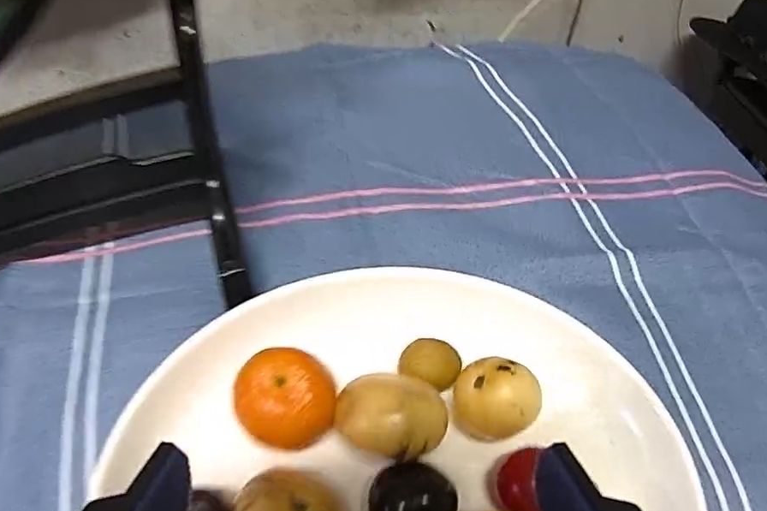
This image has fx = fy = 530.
Q1. With an aperture of 1.8 cm, is the gripper wide enough for the tan round fruit at (393, 414)?
[A] Yes [B] No
A1. [B]

Q2. Robot gripper fingers open to 2 cm: is the orange mandarin narrow enough to fit between them?
[A] No [B] Yes
A2. [A]

Q3. the spot where the orange mandarin at (286, 395) is: what camera-relative move (left/right, up/down, forward/back) gets the tan round fruit at (393, 414) there?
[A] right 4.2 cm, up 0.5 cm, forward 1.0 cm [B] left 4.2 cm, up 0.5 cm, forward 1.0 cm
A3. [B]

